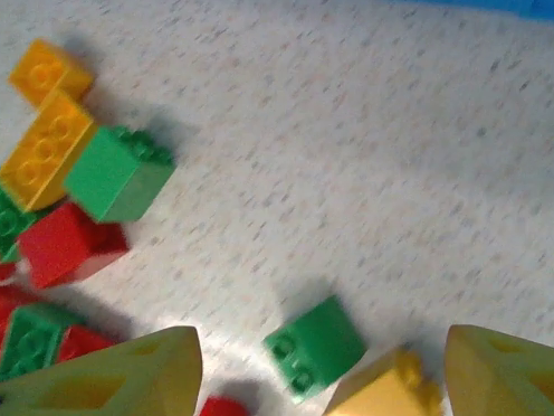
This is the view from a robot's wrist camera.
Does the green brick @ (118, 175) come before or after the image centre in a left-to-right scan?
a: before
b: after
a

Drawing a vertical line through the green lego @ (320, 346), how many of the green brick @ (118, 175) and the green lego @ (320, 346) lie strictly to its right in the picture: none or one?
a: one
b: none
b

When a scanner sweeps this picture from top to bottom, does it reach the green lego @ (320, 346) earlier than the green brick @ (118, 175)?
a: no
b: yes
a

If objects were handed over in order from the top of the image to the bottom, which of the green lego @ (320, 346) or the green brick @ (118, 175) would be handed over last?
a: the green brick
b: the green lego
b

